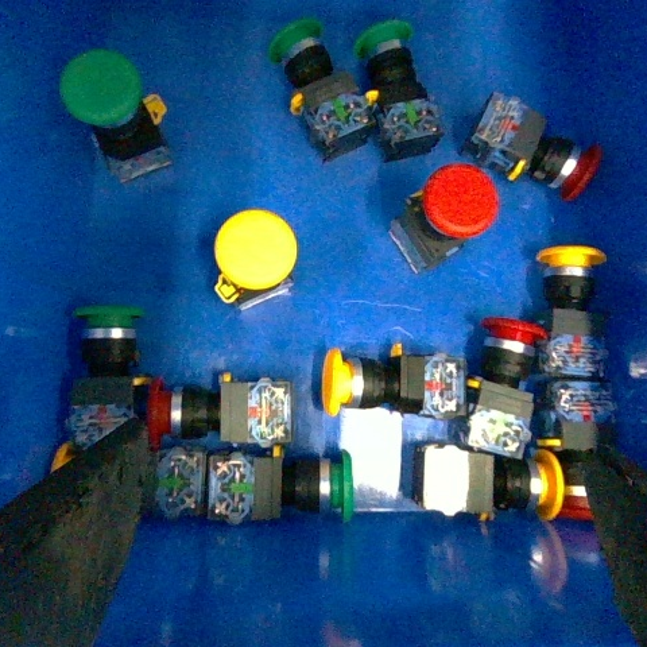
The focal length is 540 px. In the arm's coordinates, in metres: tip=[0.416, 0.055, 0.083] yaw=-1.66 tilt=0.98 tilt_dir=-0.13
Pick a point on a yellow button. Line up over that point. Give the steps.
Yellow button: at (255, 245)
Going straight down, the gripper lands at: (308, 531)
Error right in the image ≈ -0.031 m
Error up in the image ≈ 0.119 m
Image right, in the arm's axes = (cos(yaw), sin(yaw)) = (cos(-1.66), sin(-1.66)) = (-0.089, -0.996)
Image up, in the arm's axes = (-sin(yaw), cos(yaw)) = (0.996, -0.089)
Move = error right × image right + error up × image up = -0.031 × (-0.089, -0.996) + 0.119 × (0.996, -0.089) = (0.121, 0.020) m
New position = tip + move = (0.416, 0.055) + (0.121, 0.020) = (0.537, 0.075) m
Length of the move = √(0.121² + 0.020²) = 0.123 m
Lined up before the move (within 0.02 m)? 0.123 ≥ 0.02, so no
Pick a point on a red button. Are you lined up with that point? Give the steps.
Red button: at (461, 201)
Going straight down, the gripper lands at: (308, 531)
Error right in the image ≈ 0.067 m
Error up in the image ≈ 0.147 m
Image right, in the arm's axes = (cos(yaw), sin(yaw)) = (cos(-1.66), sin(-1.66)) = (-0.089, -0.996)
Image up, in the arm's axes = (-sin(yaw), cos(yaw)) = (0.996, -0.089)
Move = error right × image right + error up × image up = 0.067 × (-0.089, -0.996) + 0.147 × (0.996, -0.089) = (0.140, -0.080) m
New position = tip + move = (0.416, 0.055) + (0.140, -0.080) = (0.556, -0.025) m
Length of the move = √(0.140² + (-0.080)²) = 0.161 m
Lined up (within 0.02 m)? 0.161 ≥ 0.02, so no
